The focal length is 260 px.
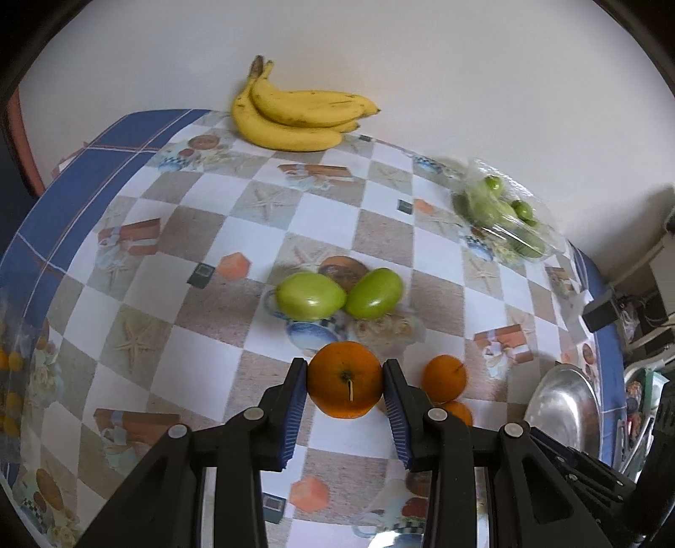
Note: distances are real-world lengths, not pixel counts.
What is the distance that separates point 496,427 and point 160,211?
0.419 m

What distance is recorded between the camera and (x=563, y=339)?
279 millimetres

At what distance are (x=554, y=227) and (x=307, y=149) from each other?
0.408 m

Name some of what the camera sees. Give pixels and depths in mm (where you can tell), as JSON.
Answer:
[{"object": "patterned tablecloth", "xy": [169, 236], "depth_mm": 213}, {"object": "metal tray", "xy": [563, 407]}]

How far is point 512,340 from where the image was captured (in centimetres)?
25.1

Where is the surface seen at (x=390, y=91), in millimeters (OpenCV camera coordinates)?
(75, -314, 300)

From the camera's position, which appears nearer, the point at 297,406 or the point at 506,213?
the point at 297,406

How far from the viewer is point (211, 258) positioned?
214mm

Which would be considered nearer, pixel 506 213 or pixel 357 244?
pixel 357 244

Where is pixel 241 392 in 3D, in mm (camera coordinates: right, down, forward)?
(-75, 71, 173)

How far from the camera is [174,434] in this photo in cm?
6.1

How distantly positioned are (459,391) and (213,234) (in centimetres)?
26.1

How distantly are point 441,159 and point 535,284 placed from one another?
261 millimetres

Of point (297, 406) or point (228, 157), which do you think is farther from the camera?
point (228, 157)

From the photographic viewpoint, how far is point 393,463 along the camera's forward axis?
0.172m

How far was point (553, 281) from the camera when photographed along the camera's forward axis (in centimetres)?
32.7

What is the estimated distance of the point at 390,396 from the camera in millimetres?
99

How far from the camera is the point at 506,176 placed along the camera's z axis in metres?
0.334
